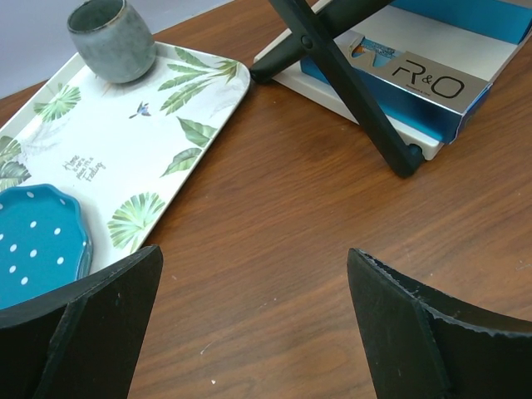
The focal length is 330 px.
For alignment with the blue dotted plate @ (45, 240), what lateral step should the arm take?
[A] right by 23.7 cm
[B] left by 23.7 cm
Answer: B
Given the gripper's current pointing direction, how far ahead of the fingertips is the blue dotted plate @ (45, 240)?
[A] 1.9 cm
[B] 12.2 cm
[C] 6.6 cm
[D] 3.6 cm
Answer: B
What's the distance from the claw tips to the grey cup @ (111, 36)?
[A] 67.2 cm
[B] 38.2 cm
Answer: B
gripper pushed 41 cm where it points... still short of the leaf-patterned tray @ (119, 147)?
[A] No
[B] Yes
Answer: A
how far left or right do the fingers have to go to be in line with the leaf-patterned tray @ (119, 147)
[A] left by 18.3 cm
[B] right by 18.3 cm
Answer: A
